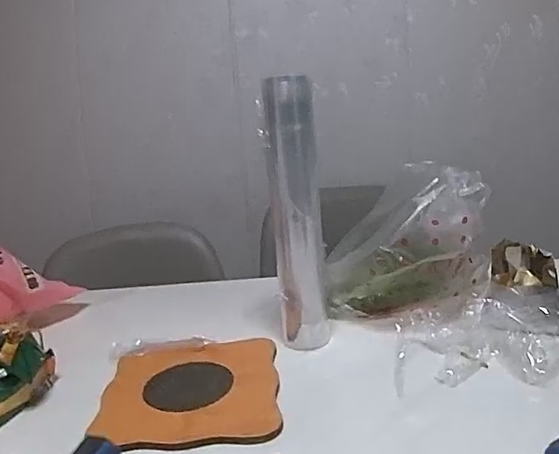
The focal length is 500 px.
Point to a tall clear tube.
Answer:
(295, 216)

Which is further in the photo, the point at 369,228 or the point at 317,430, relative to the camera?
the point at 369,228

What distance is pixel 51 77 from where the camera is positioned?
3.681ft

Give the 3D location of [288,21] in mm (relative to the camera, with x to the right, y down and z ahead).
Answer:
(10, -477, 1081)

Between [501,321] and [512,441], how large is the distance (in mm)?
173

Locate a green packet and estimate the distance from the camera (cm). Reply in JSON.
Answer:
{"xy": [0, 374], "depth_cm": 44.2}

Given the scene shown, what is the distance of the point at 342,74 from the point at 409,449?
3.001 feet

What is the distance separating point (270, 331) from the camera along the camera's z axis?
605 mm

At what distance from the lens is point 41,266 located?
1.232 meters

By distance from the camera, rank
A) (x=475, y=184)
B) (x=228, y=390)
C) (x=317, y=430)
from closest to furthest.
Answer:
(x=317, y=430), (x=228, y=390), (x=475, y=184)

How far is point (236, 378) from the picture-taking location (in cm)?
49.2

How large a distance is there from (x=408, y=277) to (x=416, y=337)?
0.071m

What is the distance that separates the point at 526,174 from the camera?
1.133 meters

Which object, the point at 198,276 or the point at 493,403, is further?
the point at 198,276

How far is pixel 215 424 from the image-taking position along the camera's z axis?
0.417 meters

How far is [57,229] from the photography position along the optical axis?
1.208 metres

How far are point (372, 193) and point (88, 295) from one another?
65.4 centimetres

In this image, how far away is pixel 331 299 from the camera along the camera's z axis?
622 mm

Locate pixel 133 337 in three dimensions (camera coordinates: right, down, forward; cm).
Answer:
(-19.5, 14.1, 62.4)

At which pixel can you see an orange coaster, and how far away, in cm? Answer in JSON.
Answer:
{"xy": [189, 390], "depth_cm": 47.6}
